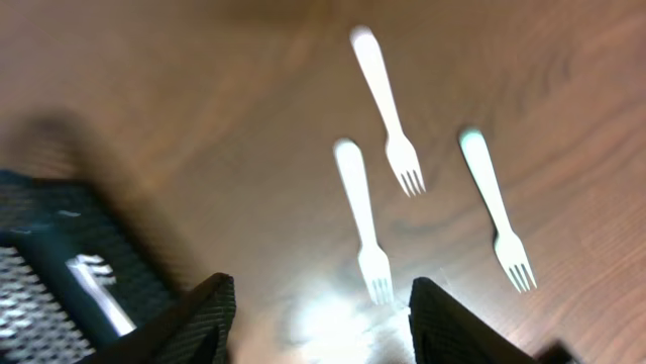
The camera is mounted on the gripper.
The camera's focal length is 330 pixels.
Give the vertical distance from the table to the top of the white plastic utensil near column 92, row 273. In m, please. 0.017 meters
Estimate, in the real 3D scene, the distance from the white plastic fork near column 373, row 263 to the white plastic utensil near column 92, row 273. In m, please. 0.294 meters
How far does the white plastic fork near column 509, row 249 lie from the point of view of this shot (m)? 0.319 meters
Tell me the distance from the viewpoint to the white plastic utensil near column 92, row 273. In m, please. 0.340 meters
